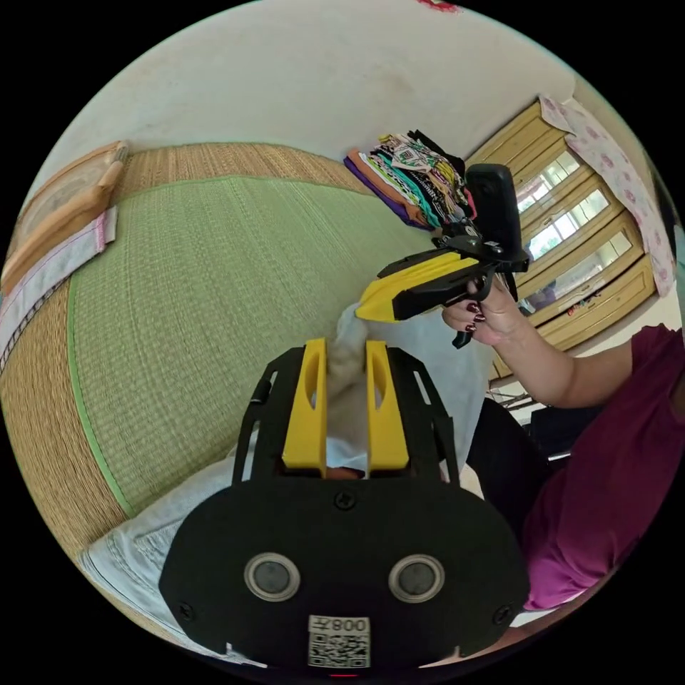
Let me know the depth of the spot at pixel <178, 382>.
(A) 5.8 inches
(B) 8.7 inches
(B)
Let me know the depth of the spot at pixel <253, 260>.
(A) 14.4 inches
(B) 31.6 inches
(C) 3.0 inches
(D) 6.6 inches
(A)
Let me know the depth of the spot at pixel <278, 232>.
(A) 17.0 inches
(B) 28.2 inches
(A)
Let me know the depth of the spot at pixel <297, 289>.
(A) 9.2 inches
(B) 26.5 inches
(C) 44.9 inches
(D) 15.6 inches
(D)
Let me know the depth of the spot at pixel <294, 277>.
(A) 15.9 inches
(B) 25.4 inches
(C) 10.0 inches
(D) 40.4 inches
(A)
